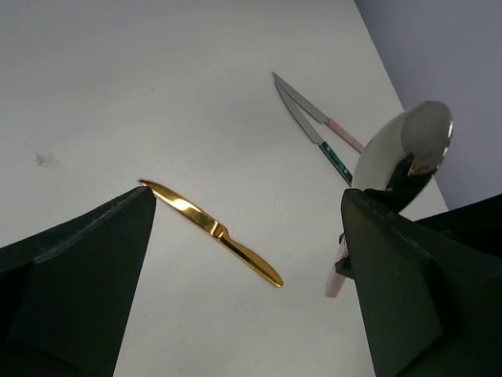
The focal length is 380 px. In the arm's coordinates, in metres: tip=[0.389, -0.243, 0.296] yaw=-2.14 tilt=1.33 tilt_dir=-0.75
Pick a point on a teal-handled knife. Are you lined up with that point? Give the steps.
Teal-handled knife: pixel (328, 152)
Spot straight below the gripper: (88, 256)
Error right in the image ≈ 0.312 m
Error up in the image ≈ 0.175 m
Image right, in the arm's axes = (cos(yaw), sin(yaw)) = (cos(-2.14), sin(-2.14)) = (-0.539, -0.842)
Image up, in the arm's axes = (-sin(yaw), cos(yaw)) = (0.842, -0.539)
Move = error right · image right + error up · image up = 0.312 · (-0.539, -0.842) + 0.175 · (0.842, -0.539) = (-0.021, -0.357) m
Target = tip + move = (0.389, -0.243) + (-0.021, -0.357) = (0.368, -0.600) m
Length of the move = √((-0.021)² + (-0.357)²) = 0.358 m
Lined up (within 0.02 m)? 0.358 ≥ 0.02, so no
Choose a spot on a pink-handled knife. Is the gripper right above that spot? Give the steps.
Pink-handled knife: pixel (311, 111)
Spot straight below the gripper: (88, 256)
Error right in the image ≈ 0.281 m
Error up in the image ≈ 0.234 m
Image right, in the arm's axes = (cos(yaw), sin(yaw)) = (cos(-2.14), sin(-2.14)) = (-0.539, -0.842)
Image up, in the arm's axes = (-sin(yaw), cos(yaw)) = (0.842, -0.539)
Move = error right · image right + error up · image up = 0.281 · (-0.539, -0.842) + 0.234 · (0.842, -0.539) = (0.046, -0.363) m
Target = tip + move = (0.389, -0.243) + (0.046, -0.363) = (0.435, -0.606) m
Length of the move = √(0.046² + (-0.363)²) = 0.366 m
Lined up (within 0.02 m)? 0.366 ≥ 0.02, so no
